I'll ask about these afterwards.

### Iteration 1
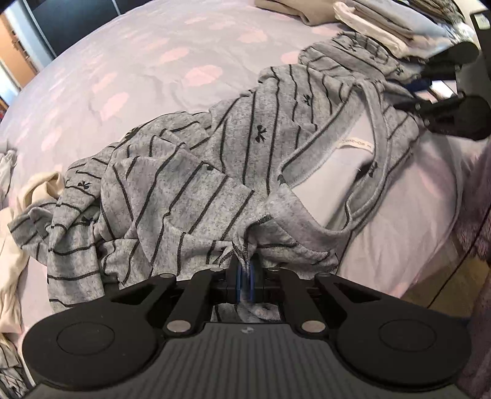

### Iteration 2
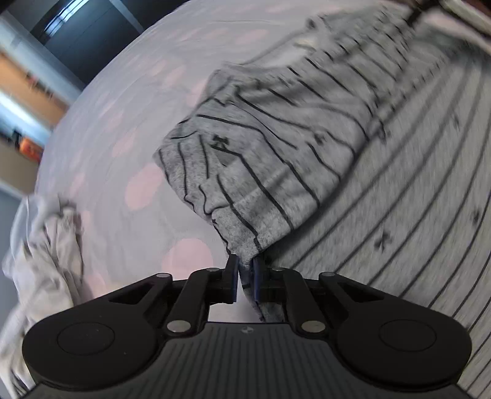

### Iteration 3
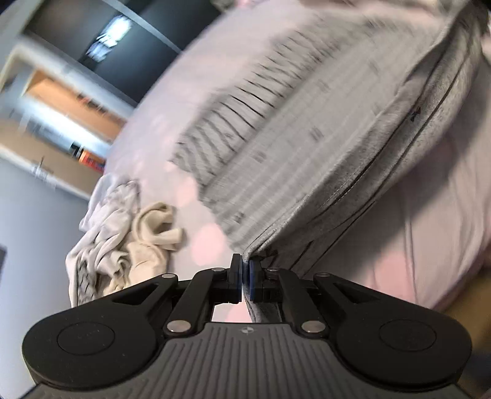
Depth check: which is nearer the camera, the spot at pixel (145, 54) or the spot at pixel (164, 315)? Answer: the spot at pixel (164, 315)
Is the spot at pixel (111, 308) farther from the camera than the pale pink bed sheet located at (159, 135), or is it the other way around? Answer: the pale pink bed sheet located at (159, 135)
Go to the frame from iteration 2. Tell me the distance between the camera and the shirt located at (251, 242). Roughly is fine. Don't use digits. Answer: seventeen centimetres
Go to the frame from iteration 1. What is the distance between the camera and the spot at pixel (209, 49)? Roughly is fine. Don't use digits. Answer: thirty-nine centimetres
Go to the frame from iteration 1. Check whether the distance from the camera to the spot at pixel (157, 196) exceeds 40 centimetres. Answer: no
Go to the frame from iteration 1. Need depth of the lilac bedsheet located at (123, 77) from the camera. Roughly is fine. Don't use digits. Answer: thirty-nine centimetres
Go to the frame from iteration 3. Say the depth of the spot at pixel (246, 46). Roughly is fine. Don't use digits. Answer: sixty-one centimetres
